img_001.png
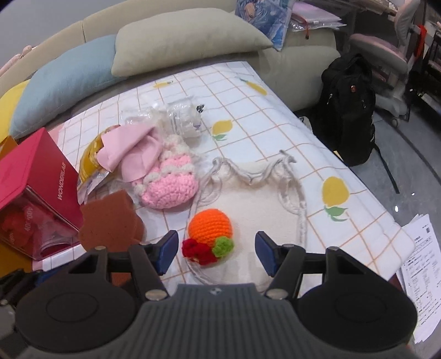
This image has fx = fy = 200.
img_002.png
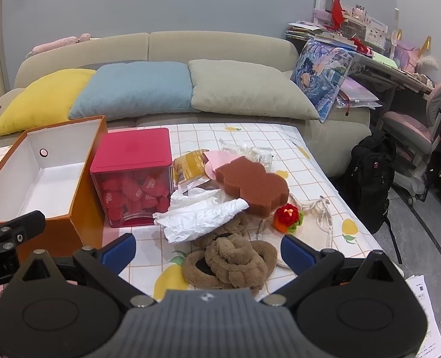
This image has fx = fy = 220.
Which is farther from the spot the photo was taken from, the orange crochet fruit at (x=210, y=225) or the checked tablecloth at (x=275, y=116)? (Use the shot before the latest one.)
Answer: checked tablecloth
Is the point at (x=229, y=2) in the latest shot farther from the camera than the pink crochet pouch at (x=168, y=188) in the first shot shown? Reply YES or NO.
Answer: YES.
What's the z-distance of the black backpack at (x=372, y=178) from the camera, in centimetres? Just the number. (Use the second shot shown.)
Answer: 78.5
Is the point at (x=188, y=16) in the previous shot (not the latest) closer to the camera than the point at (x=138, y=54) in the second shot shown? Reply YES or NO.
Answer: YES.
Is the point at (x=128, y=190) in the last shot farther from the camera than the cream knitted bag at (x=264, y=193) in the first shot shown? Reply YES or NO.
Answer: YES.
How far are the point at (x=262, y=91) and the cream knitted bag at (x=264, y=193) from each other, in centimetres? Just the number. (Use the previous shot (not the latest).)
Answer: 29.7
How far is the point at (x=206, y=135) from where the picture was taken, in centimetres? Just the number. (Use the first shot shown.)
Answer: 31.3
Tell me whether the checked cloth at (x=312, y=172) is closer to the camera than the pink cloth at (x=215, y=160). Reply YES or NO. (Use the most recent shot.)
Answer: NO.
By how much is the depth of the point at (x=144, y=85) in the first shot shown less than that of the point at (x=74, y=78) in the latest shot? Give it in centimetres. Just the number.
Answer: 26.5
